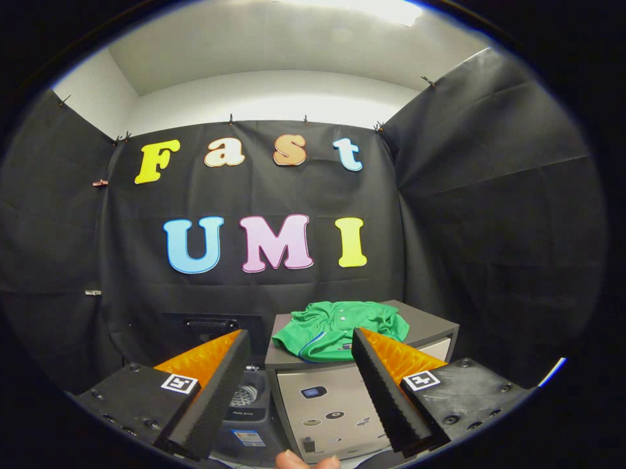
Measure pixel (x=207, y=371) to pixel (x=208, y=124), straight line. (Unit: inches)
59
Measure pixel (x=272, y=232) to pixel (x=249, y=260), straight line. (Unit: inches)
8
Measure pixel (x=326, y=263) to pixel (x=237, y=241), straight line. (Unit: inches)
18
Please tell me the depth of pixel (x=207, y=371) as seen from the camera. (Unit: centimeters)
8
